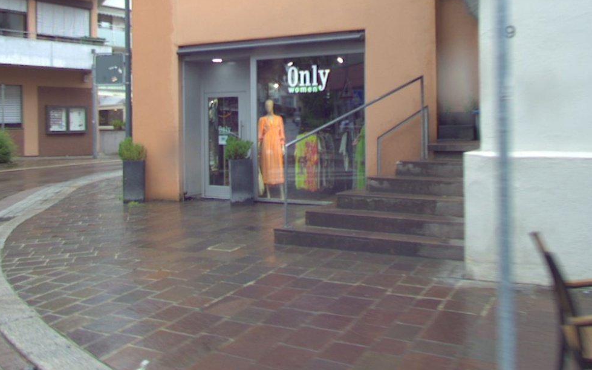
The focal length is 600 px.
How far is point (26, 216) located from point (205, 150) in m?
3.59

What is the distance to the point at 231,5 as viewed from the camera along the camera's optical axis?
10.7 metres

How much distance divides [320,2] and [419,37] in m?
1.77

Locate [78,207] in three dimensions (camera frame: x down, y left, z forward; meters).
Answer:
(0.42, 4.10, 11.14)

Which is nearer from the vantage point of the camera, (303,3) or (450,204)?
(450,204)

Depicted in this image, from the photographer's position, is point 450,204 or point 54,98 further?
point 54,98

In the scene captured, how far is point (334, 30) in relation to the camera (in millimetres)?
9901

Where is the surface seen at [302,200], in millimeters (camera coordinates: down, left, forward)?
(253, -89, 10666)

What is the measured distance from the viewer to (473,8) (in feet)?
30.0

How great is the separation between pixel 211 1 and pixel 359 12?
2.90m

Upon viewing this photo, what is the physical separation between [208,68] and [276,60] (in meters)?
1.89

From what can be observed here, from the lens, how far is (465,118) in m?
9.46

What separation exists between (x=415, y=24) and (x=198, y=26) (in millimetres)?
4063

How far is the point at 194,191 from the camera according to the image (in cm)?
1183

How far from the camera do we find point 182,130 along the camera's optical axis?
11.5m

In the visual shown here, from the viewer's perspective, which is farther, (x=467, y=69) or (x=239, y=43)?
(x=239, y=43)

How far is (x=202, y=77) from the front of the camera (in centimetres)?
1188

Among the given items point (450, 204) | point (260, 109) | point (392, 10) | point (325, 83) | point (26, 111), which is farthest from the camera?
point (26, 111)

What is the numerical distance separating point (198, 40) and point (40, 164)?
13.5 m

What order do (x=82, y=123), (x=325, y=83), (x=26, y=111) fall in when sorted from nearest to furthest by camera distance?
(x=325, y=83) < (x=26, y=111) < (x=82, y=123)

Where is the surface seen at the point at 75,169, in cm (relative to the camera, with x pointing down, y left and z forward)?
(-54, 824, 2197)

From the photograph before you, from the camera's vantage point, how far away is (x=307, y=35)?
1028 centimetres

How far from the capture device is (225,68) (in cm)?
1169
